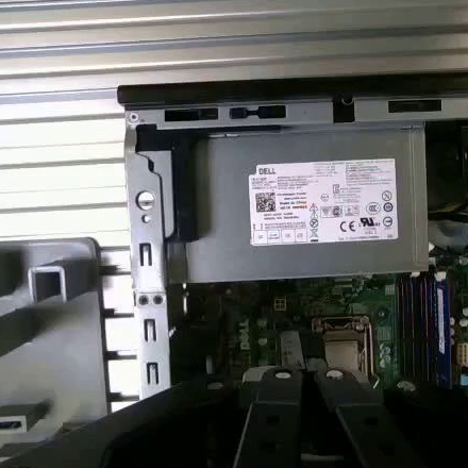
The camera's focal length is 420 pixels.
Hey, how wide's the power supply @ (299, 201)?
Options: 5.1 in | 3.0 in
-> 3.0 in
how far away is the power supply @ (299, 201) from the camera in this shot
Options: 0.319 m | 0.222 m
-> 0.222 m
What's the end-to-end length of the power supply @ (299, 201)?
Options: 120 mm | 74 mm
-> 120 mm
